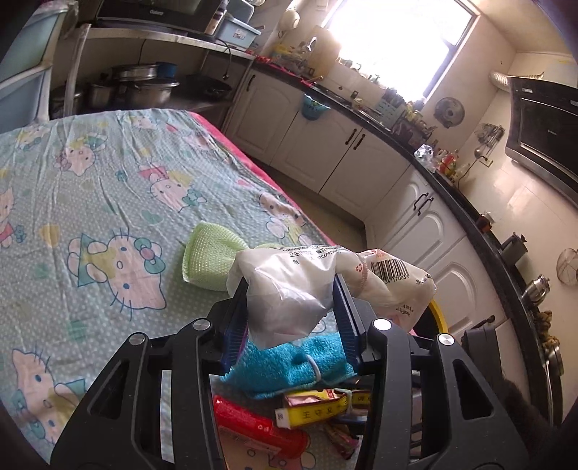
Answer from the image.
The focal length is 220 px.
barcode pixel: (389, 269)
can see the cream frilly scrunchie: no
